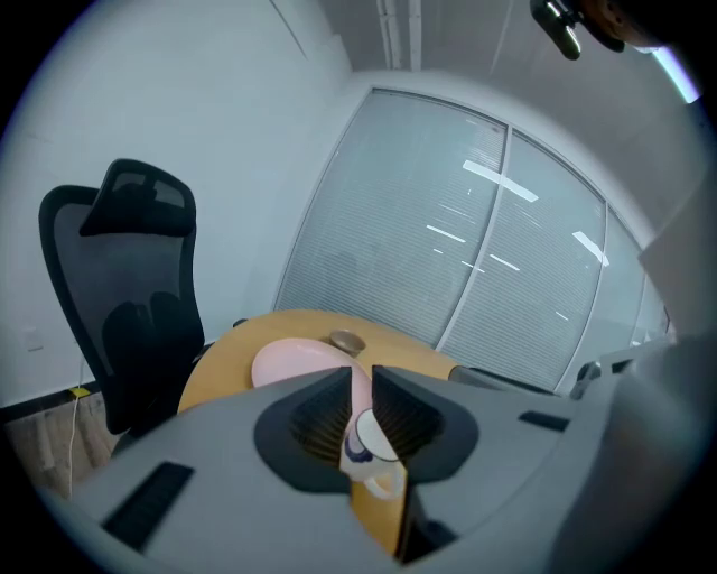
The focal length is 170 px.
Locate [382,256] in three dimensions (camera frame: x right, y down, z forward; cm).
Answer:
(12.8, -16.3, 92.3)

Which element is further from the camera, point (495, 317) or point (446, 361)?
point (495, 317)

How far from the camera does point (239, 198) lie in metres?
0.724

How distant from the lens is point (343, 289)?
975 millimetres

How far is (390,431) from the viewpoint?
3.32 inches

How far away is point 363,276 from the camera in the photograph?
3.111 feet

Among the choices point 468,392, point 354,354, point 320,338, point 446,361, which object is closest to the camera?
point 468,392

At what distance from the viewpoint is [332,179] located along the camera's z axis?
0.973 m

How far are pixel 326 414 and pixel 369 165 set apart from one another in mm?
1179

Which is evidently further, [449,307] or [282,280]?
[282,280]

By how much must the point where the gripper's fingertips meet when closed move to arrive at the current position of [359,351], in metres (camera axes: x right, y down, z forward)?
(-0.009, 0.121, 0.316)

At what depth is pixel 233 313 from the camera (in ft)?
2.933

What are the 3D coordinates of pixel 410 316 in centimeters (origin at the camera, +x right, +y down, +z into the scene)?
(28.1, 17.3, 89.7)

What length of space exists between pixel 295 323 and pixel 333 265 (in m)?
0.542

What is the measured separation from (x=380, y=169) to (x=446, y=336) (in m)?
1.048

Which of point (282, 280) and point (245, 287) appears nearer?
point (245, 287)

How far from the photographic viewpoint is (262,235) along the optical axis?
90.1 cm

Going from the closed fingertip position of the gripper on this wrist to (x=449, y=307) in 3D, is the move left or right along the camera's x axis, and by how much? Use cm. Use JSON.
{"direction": "right", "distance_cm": 48.4}

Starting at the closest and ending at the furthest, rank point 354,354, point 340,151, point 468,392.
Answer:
point 468,392
point 354,354
point 340,151

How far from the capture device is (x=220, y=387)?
0.191 metres

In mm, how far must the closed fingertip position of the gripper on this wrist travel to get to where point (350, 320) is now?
637

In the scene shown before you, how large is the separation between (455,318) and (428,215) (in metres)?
0.585

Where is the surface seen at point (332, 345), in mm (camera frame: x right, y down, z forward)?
(-73, 161, 429)

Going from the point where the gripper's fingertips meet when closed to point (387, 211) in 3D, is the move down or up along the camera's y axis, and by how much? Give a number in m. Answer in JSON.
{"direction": "up", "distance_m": 0.477}

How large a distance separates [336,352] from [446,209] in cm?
92.0

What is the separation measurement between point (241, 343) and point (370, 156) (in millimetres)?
1171

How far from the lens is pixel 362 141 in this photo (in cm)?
92.3
